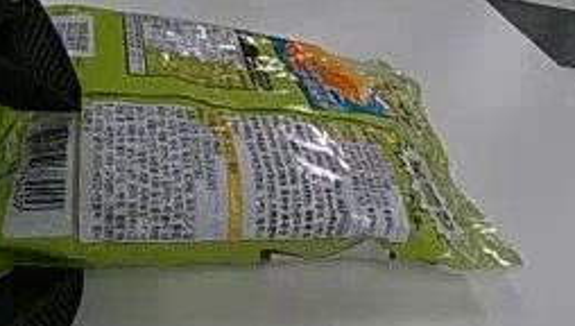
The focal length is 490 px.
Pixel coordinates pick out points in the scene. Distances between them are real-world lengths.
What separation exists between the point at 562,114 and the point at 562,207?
0.131 metres

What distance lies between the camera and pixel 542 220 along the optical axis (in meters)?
0.300

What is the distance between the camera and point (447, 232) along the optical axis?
0.236 metres

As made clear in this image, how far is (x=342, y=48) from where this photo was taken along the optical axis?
400 mm

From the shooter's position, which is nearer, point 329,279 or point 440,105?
point 329,279

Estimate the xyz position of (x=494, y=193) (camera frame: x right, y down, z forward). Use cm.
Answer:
(12.4, 1.9, 30.7)

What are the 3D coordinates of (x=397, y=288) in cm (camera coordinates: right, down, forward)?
(5.0, 5.8, 22.9)

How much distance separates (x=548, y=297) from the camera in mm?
252

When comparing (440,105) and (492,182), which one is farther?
(440,105)

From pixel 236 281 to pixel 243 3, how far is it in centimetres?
27.8

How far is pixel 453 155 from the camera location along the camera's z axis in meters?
0.327

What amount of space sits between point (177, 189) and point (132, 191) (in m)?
0.017

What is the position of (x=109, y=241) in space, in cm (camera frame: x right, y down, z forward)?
(-6.3, 2.8, 16.9)

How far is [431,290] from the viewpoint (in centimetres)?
23.3

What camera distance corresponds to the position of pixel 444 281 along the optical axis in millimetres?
240

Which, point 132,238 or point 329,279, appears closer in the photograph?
point 132,238

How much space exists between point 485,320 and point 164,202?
15.7 cm

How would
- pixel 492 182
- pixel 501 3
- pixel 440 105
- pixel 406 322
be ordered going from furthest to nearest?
1. pixel 501 3
2. pixel 440 105
3. pixel 492 182
4. pixel 406 322

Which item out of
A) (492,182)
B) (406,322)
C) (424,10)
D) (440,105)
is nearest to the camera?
(406,322)

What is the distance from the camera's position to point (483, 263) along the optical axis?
243 millimetres

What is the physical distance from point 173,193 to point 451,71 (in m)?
0.313

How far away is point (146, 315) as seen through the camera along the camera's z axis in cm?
18.3

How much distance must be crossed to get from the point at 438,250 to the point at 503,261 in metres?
0.048
